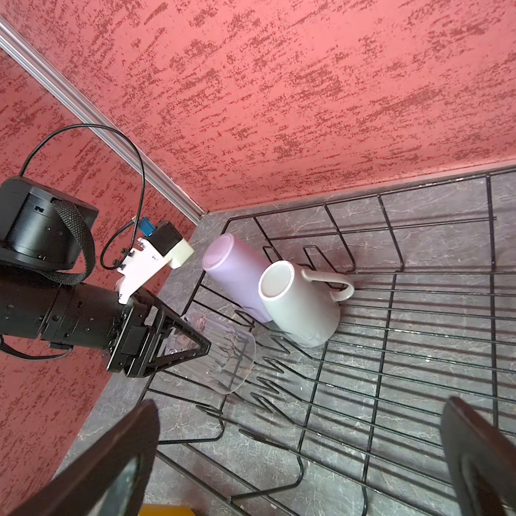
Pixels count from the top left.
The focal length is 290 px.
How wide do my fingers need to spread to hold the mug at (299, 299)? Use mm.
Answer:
80
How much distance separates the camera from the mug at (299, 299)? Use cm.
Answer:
34.0
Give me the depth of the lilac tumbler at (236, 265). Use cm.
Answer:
39.6
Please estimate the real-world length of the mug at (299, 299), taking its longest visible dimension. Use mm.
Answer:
121
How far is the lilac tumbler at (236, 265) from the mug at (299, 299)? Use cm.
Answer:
10.8
